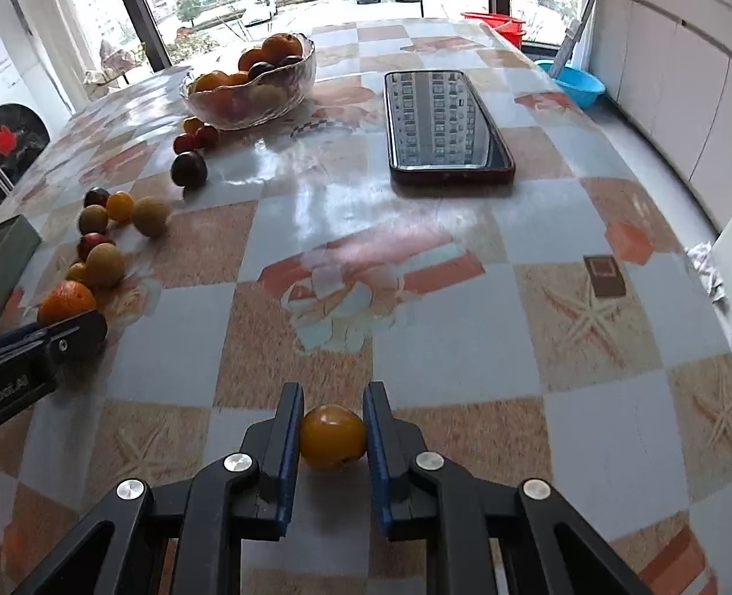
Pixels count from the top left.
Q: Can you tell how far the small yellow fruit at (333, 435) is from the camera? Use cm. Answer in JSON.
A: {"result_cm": 9.7}
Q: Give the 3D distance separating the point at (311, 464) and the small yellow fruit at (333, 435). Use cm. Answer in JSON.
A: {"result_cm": 1.4}
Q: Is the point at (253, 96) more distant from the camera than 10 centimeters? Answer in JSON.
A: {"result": true}
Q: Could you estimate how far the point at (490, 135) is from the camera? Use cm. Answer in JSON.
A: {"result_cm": 20.7}
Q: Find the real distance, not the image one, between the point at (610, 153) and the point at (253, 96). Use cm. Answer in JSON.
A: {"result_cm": 27.1}
